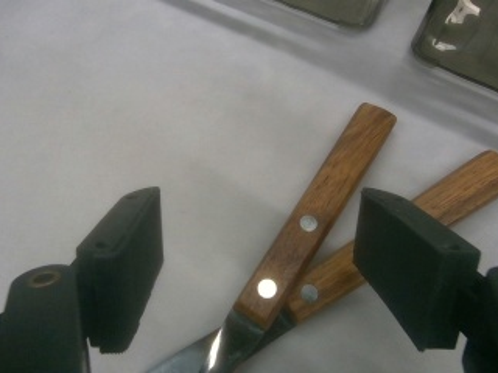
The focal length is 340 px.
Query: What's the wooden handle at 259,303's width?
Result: 1.4 centimetres
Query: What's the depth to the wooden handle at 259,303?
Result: 10.7 centimetres
